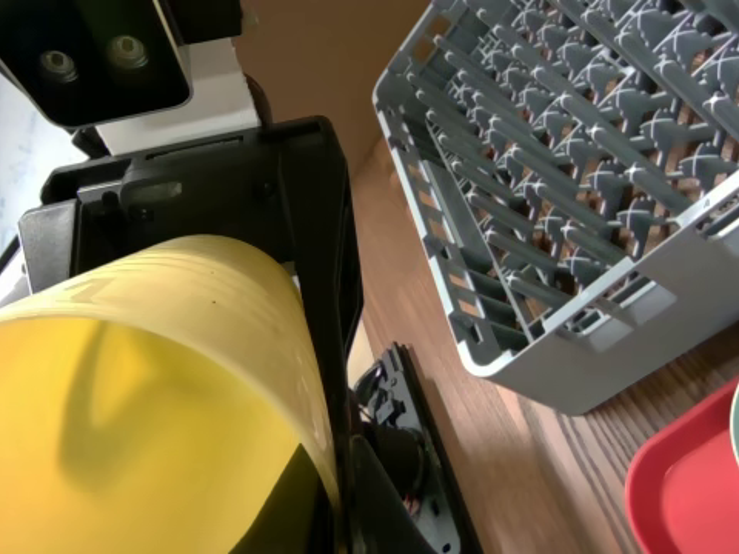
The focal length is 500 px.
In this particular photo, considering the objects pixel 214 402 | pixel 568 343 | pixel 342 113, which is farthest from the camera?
pixel 342 113

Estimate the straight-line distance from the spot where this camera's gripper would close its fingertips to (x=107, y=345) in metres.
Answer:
0.054

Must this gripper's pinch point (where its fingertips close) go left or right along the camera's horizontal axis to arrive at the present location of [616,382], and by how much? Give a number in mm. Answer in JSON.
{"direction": "right", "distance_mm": 182}

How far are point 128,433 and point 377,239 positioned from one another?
2.132 feet

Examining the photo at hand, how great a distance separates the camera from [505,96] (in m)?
0.558

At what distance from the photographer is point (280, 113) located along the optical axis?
0.781 metres

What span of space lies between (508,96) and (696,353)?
1.099ft

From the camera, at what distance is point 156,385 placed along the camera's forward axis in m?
0.112

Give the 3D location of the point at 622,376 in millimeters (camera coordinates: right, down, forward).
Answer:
(177, 70, 361)

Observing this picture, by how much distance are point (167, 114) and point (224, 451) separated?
105 mm

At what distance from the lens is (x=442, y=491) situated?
0.449m

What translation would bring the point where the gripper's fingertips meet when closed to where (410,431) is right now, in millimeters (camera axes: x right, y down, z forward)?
(47, 118, 402)

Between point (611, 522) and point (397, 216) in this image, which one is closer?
point (611, 522)

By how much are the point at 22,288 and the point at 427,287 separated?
1.435ft

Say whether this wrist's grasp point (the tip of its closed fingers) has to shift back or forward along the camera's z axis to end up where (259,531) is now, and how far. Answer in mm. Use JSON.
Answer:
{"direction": "back", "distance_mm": 36}

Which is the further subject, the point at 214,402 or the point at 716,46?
the point at 716,46

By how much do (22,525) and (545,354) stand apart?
1.015 feet

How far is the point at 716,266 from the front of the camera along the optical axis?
29.5 cm

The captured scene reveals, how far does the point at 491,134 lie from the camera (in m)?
0.541

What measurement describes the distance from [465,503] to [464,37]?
20.48 inches

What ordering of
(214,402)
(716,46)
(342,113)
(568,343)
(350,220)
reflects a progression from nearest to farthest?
(214,402)
(350,220)
(568,343)
(716,46)
(342,113)

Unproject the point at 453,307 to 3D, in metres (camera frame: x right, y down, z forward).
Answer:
(0.066, 0.024, 0.406)

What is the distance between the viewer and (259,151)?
15.0 centimetres

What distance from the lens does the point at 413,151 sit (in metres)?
0.580

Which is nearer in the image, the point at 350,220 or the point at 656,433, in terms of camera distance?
the point at 350,220

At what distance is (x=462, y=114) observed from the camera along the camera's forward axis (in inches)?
24.00

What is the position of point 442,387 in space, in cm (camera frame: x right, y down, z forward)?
(7.6, 11.5, 53.1)
